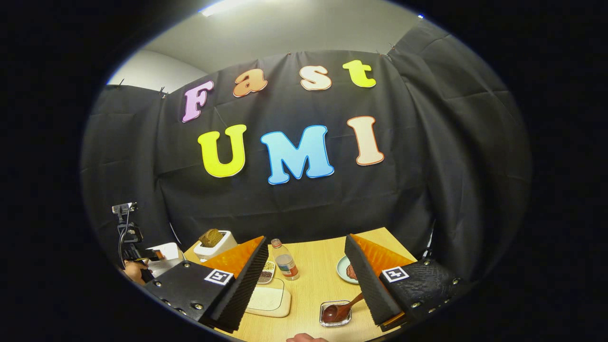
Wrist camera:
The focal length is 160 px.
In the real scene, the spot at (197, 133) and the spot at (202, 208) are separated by 20.3 inches, point to point.
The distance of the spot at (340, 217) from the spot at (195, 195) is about 33.8 inches.
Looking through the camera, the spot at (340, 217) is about 30.5 inches away.
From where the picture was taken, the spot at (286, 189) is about 30.4 inches away.
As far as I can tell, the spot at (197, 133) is 28.5 inches from the camera.
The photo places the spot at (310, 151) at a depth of 30.3 inches.
